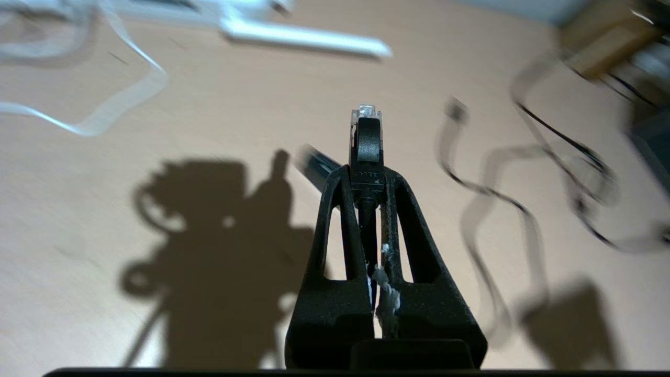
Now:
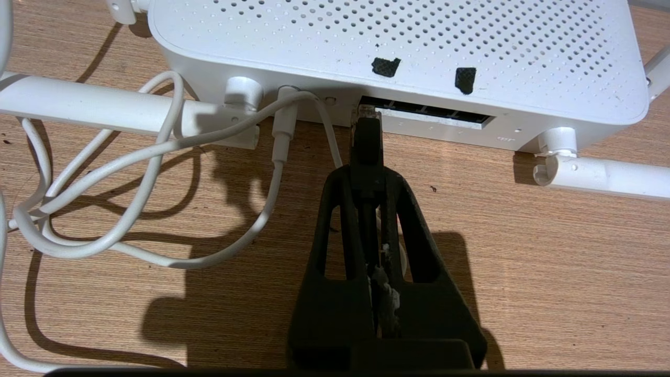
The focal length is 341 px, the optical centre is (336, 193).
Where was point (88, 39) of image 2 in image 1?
out of view
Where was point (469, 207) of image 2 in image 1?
[213, 72]
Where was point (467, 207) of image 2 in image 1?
[212, 72]
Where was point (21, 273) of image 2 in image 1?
out of view
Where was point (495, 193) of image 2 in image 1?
[227, 66]
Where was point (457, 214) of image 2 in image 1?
[207, 74]
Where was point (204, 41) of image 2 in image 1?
out of view
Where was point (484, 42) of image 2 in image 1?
out of view
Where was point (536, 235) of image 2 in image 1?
[248, 83]
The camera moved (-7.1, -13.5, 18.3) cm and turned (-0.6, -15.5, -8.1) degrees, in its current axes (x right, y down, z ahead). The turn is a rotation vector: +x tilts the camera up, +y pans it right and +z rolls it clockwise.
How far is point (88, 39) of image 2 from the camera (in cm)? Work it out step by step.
Match in image 1: out of view, so can't triangulate
Estimated depth ~ 14.9 cm
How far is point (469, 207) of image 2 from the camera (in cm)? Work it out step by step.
Match in image 1: (213, 72)
Lens distortion: small
Corrected for the turn = (213, 72) rotated by (0.6, 15.5, 8.1) degrees = (327, 65)
Parallax in x = 327 - 469 = -142 px
Pixels from centre = 327 - 336 = -9 px
Depth = (focal length * move right - pixels from centre * move ahead) / parallax = (341 * (-7.1) - (-9) * 18.3) / (-142) = (-2421.1 - (-164.7)) / (-142) = -2256.4 / (-142) = 15.9 cm
